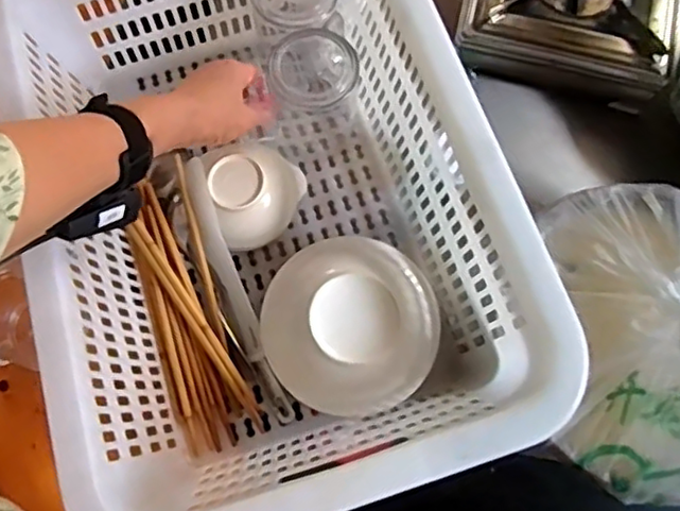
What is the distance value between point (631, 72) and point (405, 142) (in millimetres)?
240

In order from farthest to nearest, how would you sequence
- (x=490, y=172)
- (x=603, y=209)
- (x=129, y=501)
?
(x=603, y=209)
(x=490, y=172)
(x=129, y=501)

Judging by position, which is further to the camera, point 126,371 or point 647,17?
point 647,17

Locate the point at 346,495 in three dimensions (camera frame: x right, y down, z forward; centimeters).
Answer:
(0.3, 15.5, 45.1)

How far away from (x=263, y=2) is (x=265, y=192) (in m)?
0.197

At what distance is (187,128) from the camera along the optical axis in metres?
0.484

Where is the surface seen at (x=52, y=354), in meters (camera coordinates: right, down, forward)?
(-0.196, 0.067, 0.445)

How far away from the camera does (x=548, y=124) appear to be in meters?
0.719

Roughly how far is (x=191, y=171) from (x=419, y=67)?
238mm

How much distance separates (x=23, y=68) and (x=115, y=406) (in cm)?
29.0

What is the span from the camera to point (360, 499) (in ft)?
1.477

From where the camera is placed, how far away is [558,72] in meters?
0.689

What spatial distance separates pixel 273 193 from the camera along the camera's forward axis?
0.629 meters

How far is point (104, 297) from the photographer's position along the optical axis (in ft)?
1.804

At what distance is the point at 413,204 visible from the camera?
640mm

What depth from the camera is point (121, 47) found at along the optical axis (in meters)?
0.667

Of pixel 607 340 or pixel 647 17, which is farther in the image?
pixel 647 17

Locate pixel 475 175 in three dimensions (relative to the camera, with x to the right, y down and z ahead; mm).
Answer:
(105, -63, 524)

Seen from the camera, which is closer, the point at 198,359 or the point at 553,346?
the point at 553,346

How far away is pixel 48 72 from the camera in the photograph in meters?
0.571

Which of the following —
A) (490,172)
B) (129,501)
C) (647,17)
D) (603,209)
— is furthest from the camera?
(647,17)

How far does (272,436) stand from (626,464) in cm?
28.5

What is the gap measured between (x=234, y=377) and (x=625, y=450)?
12.76 inches
